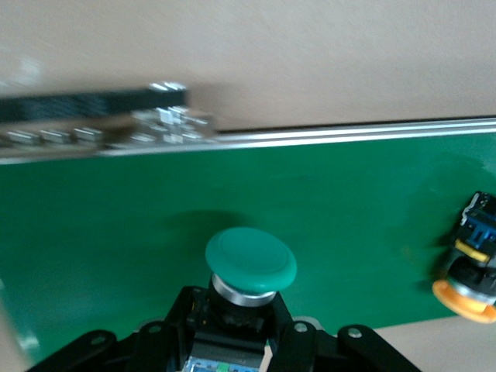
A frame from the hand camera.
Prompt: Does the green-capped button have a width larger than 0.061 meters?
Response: no

